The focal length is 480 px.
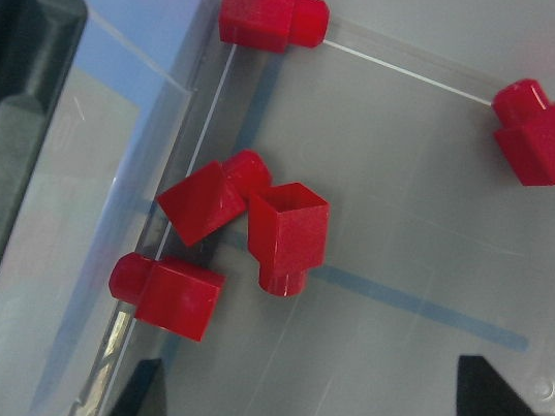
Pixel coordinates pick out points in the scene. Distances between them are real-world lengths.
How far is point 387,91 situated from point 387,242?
9.0cm

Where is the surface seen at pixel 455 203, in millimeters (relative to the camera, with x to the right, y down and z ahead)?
(107, -3, 289)

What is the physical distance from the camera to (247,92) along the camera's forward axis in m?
0.280

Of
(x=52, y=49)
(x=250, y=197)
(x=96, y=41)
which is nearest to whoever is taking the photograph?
(x=52, y=49)

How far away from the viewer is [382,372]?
292mm

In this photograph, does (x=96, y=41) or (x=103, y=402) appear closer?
(x=96, y=41)

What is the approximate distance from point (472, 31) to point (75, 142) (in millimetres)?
235

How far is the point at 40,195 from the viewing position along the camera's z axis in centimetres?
15.1

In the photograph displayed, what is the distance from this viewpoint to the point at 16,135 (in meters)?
0.112

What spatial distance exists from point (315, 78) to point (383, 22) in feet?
0.171

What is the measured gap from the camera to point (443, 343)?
0.961 ft

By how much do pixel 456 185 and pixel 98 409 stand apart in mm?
251

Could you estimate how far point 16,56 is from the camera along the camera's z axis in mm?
110

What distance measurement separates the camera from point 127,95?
0.196 metres

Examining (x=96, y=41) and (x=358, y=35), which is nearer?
(x=96, y=41)

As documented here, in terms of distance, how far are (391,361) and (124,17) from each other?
0.778 feet

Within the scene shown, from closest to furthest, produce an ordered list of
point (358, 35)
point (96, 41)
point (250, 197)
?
1. point (96, 41)
2. point (250, 197)
3. point (358, 35)

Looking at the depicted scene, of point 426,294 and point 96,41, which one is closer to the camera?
point 96,41

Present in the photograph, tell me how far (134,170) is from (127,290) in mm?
63

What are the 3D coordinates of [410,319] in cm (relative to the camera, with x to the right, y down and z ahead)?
(8.0, 6.7, 29.2)

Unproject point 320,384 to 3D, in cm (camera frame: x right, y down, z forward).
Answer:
(2.6, 10.6, 29.0)

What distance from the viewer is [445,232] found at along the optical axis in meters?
0.290

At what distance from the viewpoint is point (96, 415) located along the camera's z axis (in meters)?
0.284
